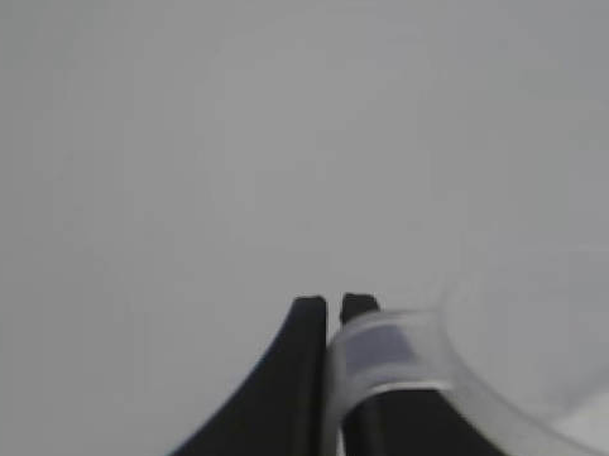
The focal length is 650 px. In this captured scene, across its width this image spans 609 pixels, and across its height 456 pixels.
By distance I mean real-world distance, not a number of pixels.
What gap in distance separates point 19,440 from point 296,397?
1.029ft

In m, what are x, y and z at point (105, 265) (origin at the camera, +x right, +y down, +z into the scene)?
(-0.105, 0.020, 0.351)

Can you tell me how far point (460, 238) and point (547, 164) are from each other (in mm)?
62

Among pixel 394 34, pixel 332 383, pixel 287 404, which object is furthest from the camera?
pixel 394 34

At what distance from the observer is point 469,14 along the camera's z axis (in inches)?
13.47

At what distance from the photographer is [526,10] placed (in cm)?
34.1

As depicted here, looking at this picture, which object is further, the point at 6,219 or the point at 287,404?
the point at 6,219

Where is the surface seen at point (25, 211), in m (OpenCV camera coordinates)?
(-0.146, -0.009, 0.350)

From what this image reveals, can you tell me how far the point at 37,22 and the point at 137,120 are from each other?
2.85 inches

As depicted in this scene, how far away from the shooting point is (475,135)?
0.345 m

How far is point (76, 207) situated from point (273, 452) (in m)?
0.302

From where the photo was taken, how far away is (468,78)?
1.127ft

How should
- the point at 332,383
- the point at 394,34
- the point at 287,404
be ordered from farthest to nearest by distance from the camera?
the point at 394,34 > the point at 332,383 > the point at 287,404

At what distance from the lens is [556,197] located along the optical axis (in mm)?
346

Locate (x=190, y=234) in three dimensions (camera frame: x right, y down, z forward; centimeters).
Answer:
(-6.1, 0.3, 35.0)

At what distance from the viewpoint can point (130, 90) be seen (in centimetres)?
34.7

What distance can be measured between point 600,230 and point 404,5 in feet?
0.530

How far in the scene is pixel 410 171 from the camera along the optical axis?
34.7 cm

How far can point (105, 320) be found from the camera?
13.88 inches

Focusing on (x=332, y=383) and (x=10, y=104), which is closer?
(x=332, y=383)

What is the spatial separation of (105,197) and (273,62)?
4.50 inches

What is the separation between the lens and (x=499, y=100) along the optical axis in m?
0.344

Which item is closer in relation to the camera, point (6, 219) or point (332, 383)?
point (332, 383)
